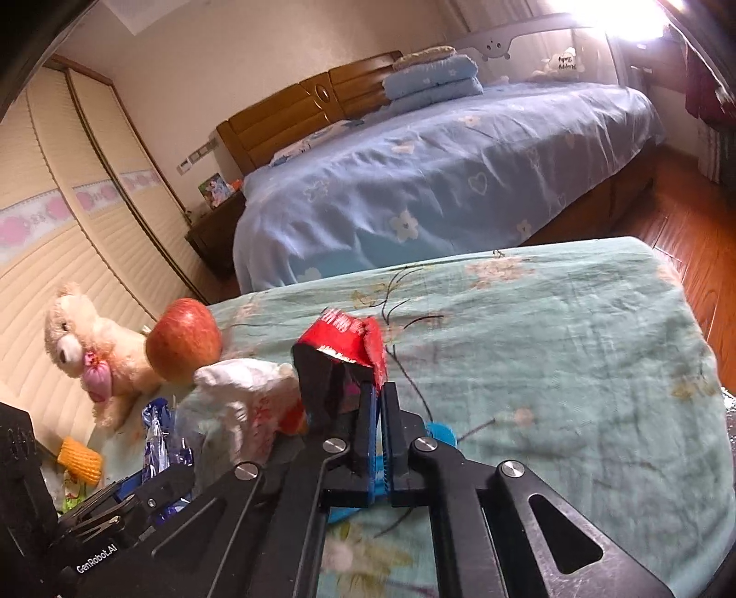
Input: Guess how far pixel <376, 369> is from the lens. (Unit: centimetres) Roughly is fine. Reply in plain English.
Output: 12 centimetres from the camera.
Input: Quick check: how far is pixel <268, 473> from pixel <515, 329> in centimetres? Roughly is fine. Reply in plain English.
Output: The distance is about 15 centimetres.
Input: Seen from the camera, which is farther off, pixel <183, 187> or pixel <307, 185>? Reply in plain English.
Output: That's pixel <183, 187>.
